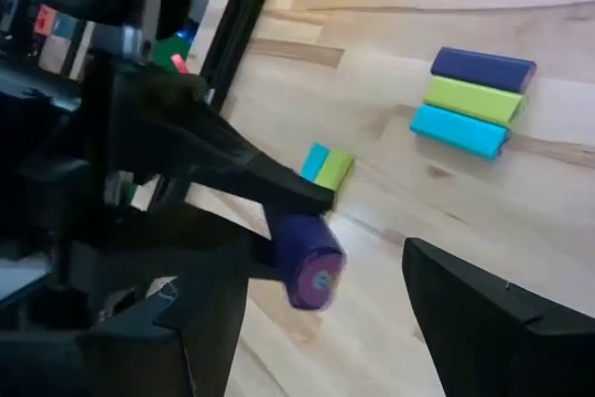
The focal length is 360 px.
- Find which of the purple block at pixel (310,257) and the yellow-green block at pixel (489,104) lies farther from the camera.
(A) the purple block
(B) the yellow-green block
- B
- For my lab report, what is the width of the yellow-green block at pixel (489,104)?
(A) 1.0 inches
(B) 4.8 inches
(C) 1.7 inches
(D) 2.8 inches
- A
- Guess the length of the yellow-green block at pixel (489,104).
(A) 1.9 inches
(B) 1.2 inches
(C) 2.9 inches
- C
